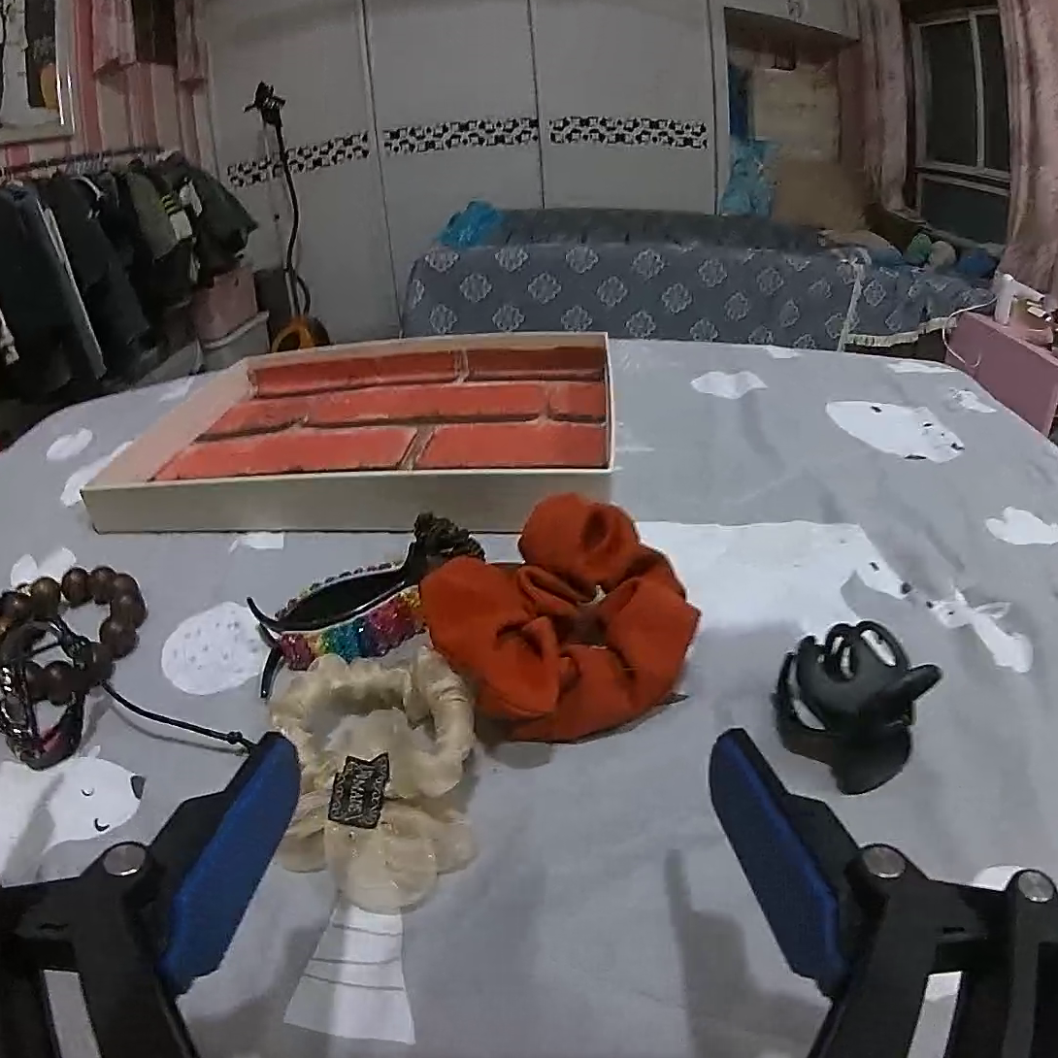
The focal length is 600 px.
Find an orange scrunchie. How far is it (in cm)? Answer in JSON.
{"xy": [560, 662], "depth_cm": 18.9}
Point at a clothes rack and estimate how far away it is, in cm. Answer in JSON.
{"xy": [140, 149], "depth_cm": 171.3}
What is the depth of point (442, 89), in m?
2.49
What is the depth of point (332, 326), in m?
3.38
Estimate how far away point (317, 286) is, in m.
3.23
